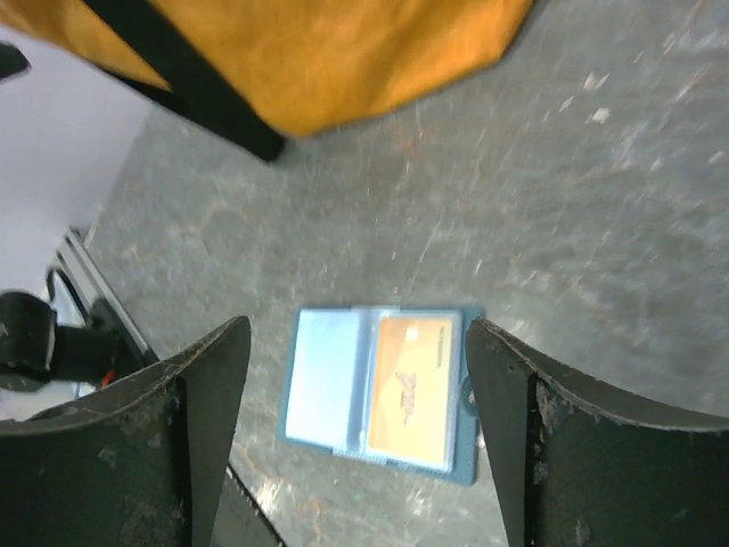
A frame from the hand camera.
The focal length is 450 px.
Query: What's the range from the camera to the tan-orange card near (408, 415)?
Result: Around 27.9 cm.
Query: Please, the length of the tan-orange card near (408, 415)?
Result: It comes to about 8.8 cm.
